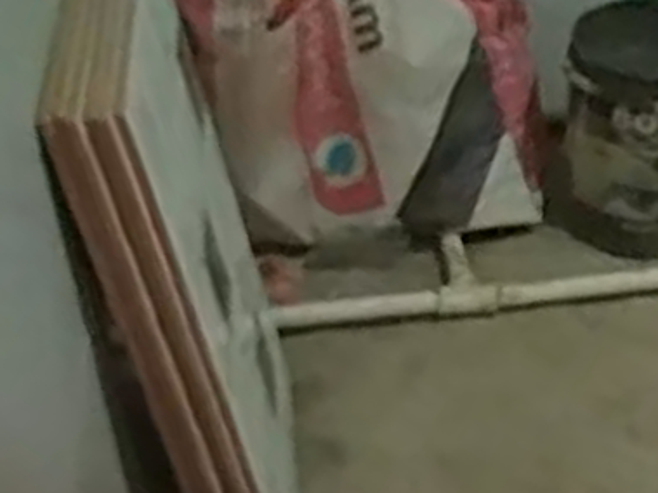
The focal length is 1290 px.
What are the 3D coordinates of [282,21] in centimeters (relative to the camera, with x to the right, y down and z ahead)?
(-4.5, -21.5, 126.5)

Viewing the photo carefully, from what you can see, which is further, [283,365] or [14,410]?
[283,365]

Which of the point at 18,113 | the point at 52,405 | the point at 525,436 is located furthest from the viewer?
the point at 525,436

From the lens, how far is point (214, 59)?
4.124 feet

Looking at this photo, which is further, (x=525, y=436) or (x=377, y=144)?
(x=377, y=144)

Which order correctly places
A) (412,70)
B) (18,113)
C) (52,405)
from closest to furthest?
(18,113) < (52,405) < (412,70)

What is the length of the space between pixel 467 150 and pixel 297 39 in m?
0.222

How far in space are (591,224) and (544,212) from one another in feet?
0.213

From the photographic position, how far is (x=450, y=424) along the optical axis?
119.1 centimetres

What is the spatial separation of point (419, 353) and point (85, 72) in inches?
23.41

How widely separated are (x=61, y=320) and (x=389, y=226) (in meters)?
0.646

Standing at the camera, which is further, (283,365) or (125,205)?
(283,365)

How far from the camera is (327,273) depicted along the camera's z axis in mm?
1371

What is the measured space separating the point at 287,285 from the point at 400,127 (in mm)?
202

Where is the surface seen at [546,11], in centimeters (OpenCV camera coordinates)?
(23.8, -25.7, 144.6)

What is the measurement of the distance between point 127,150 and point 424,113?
625 millimetres

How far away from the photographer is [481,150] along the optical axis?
139.5cm

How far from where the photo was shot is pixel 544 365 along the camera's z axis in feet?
4.090

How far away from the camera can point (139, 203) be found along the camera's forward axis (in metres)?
0.763

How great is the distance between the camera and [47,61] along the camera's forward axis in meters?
0.774

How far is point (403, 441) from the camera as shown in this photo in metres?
1.173

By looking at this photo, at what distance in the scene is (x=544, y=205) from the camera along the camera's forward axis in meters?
1.478

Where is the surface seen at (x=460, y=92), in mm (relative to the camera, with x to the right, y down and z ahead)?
(138, -160, 1372)
